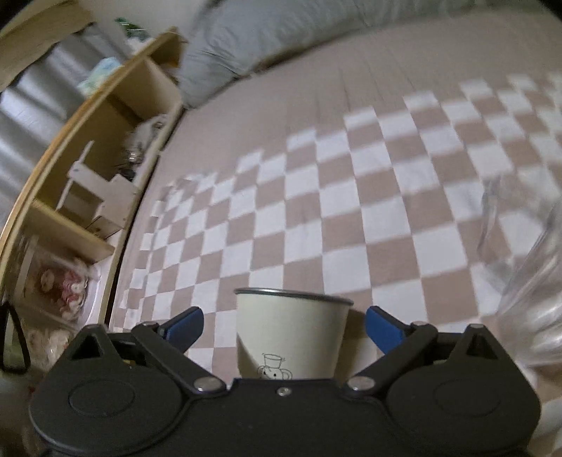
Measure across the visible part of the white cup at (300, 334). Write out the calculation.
Physical size ~ 6.4 cm
Edges: (236, 332), (343, 336)
Apparent size = sqrt((343 - 236)**2 + (336 - 332)**2) = 107 px
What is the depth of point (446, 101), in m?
0.23
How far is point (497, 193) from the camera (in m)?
0.16
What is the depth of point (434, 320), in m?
0.16
